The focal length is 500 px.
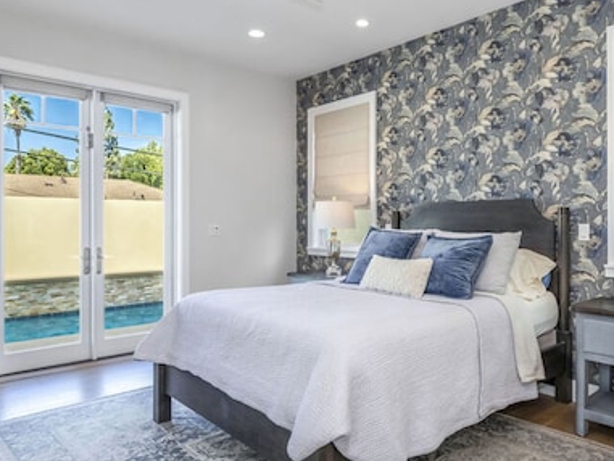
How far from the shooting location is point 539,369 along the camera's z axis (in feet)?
9.39

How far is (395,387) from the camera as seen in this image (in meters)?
2.08

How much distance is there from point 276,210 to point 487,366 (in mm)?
3540

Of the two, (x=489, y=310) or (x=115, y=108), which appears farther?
(x=115, y=108)

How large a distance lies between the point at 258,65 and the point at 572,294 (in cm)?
375

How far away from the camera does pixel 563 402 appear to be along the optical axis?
3.32 metres

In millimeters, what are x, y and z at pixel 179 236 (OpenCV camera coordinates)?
(-1223, 52, 5043)

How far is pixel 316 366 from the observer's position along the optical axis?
202 cm

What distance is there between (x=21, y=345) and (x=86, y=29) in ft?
8.88

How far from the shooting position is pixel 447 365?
2.34 metres

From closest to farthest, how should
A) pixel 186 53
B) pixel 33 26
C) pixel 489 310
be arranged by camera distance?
1. pixel 489 310
2. pixel 33 26
3. pixel 186 53

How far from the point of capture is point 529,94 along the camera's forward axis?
3579 mm

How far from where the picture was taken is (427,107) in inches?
171

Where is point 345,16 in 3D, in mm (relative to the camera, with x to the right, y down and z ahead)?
(325, -1734, 4031)

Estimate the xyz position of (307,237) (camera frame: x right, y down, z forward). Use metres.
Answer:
(0.02, 0.08, 5.76)

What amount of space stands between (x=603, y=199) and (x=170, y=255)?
3862mm

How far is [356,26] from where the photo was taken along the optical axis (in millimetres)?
4221

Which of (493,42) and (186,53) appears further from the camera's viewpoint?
(186,53)

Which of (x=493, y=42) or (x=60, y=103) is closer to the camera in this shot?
(x=493, y=42)

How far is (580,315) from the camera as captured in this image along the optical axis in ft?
9.10

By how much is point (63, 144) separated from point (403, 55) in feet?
10.2

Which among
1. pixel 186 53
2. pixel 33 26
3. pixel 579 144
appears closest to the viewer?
pixel 579 144

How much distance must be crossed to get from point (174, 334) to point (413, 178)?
8.28ft
